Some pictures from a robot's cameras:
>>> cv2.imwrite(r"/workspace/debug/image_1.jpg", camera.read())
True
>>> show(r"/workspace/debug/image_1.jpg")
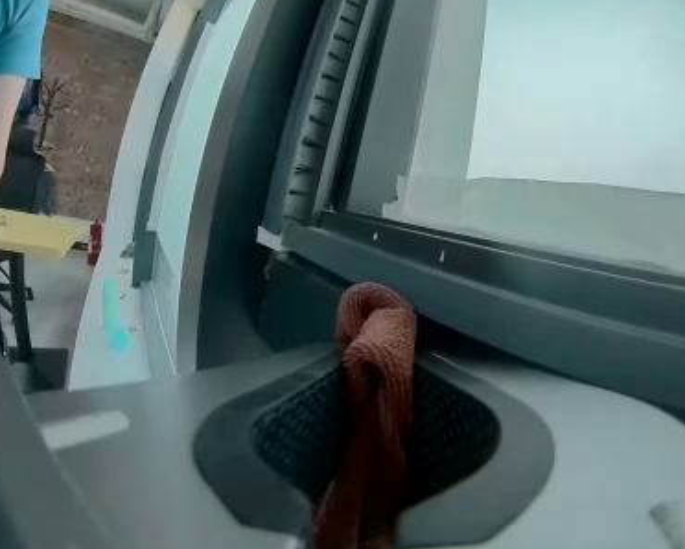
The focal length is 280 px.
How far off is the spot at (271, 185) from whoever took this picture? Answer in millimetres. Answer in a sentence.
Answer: The depth of the spot at (271, 185) is 167mm.
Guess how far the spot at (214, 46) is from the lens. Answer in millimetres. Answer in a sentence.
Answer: The spot at (214, 46) sits 1010mm from the camera.
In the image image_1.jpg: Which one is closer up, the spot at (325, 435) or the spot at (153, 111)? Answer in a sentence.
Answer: Between the spot at (325, 435) and the spot at (153, 111), the one more in the foreground is the spot at (325, 435).
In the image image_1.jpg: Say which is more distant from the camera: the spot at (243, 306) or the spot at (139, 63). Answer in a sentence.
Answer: Ranking the spot at (243, 306) and the spot at (139, 63) by depth, the farther comes out as the spot at (139, 63).
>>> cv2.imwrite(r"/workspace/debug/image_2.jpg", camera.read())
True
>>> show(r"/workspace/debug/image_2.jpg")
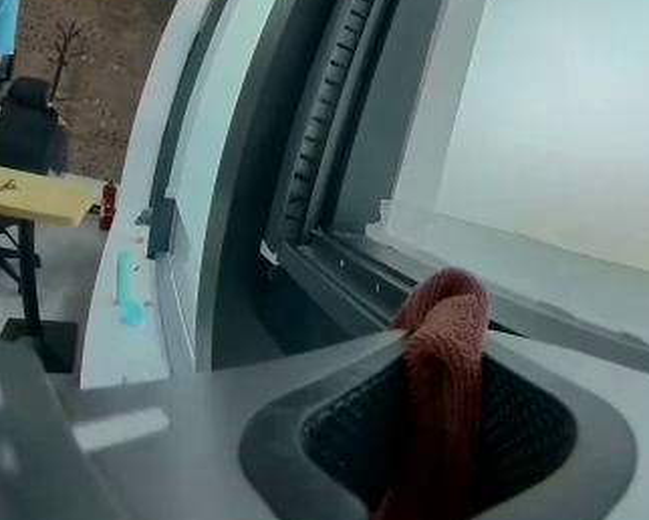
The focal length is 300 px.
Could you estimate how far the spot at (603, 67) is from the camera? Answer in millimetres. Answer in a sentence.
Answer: The depth of the spot at (603, 67) is 99mm.
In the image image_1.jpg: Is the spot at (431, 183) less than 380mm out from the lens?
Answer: yes
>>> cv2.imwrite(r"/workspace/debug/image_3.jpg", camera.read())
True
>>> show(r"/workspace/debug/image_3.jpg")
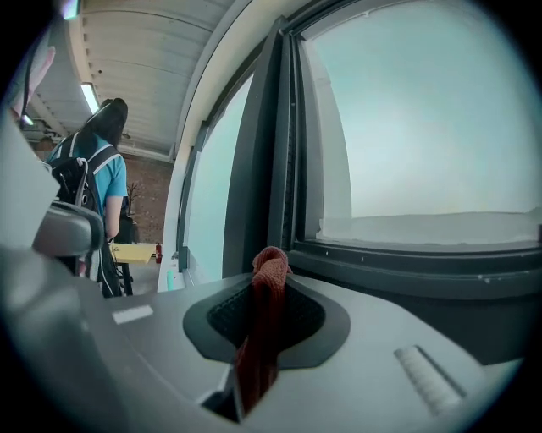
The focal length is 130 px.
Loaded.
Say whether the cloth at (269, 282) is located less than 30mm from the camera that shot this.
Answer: no
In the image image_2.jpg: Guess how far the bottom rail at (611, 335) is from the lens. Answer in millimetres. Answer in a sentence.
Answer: Measured from the camera, the bottom rail at (611, 335) is 112mm away.
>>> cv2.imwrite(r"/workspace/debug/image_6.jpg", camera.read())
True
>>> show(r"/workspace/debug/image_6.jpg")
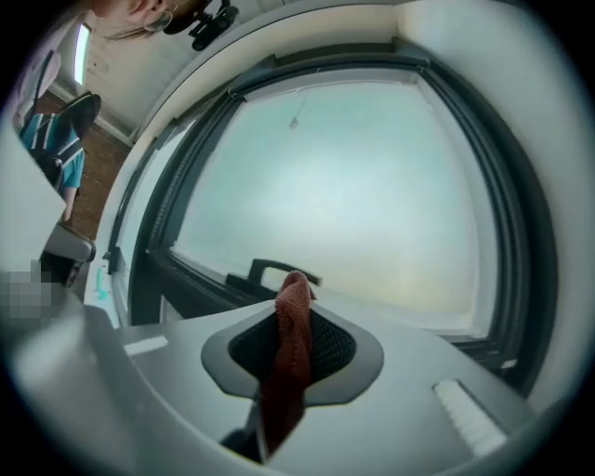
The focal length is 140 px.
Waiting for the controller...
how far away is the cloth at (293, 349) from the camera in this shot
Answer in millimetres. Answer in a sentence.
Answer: The range from the camera to the cloth at (293, 349) is 80mm.
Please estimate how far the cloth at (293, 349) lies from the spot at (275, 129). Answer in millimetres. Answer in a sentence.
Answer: Measured in 3D, the distance from the cloth at (293, 349) to the spot at (275, 129) is 501mm.
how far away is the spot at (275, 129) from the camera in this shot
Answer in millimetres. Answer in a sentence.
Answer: Seen from the camera, the spot at (275, 129) lies at a depth of 375mm.
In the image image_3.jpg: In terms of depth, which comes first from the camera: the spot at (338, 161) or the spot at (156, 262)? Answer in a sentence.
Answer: In the comparison between the spot at (338, 161) and the spot at (156, 262), the closer to the camera is the spot at (338, 161).
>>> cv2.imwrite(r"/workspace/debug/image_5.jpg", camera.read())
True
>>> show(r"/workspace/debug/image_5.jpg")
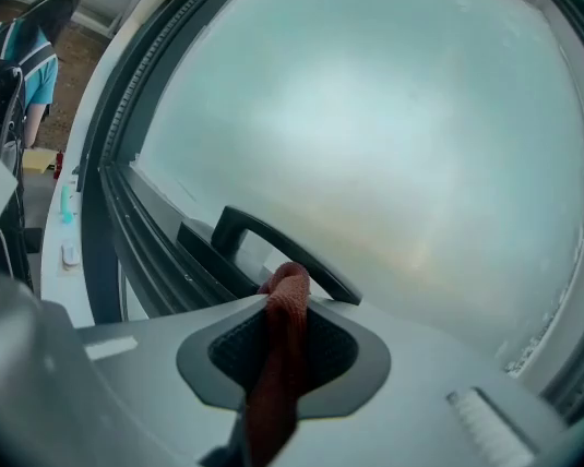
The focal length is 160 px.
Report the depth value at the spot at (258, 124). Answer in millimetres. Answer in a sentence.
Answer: Measured from the camera, the spot at (258, 124) is 155mm away.
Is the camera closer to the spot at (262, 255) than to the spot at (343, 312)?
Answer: no
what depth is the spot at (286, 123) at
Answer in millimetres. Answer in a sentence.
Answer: Measured from the camera, the spot at (286, 123) is 143mm away.
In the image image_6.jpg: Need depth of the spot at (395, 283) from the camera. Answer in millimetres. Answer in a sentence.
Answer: The range from the camera to the spot at (395, 283) is 183mm.
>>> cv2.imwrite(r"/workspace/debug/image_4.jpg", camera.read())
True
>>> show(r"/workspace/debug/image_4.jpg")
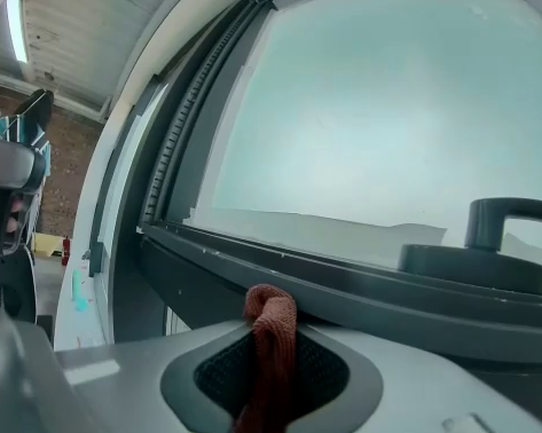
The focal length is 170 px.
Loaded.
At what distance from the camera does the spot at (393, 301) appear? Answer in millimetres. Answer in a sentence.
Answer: From the lens, the spot at (393, 301) is about 72mm away.
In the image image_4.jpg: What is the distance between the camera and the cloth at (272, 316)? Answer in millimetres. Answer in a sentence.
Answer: The z-distance from the camera to the cloth at (272, 316) is 84mm.
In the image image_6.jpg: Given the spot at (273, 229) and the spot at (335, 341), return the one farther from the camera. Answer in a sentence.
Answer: Measured from the camera, the farther of the spot at (273, 229) and the spot at (335, 341) is the spot at (273, 229).
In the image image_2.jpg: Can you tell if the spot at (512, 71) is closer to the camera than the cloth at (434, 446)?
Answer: no
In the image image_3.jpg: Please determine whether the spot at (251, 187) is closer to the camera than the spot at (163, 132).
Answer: yes
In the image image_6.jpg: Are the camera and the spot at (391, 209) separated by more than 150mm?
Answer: yes
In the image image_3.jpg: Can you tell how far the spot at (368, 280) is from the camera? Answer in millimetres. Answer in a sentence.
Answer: From where the picture was taken, the spot at (368, 280) is about 80mm away.
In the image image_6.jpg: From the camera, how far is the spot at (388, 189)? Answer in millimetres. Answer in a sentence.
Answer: Measured from the camera, the spot at (388, 189) is 223mm away.
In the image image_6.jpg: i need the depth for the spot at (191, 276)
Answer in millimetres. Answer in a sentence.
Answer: The range from the camera to the spot at (191, 276) is 239mm.
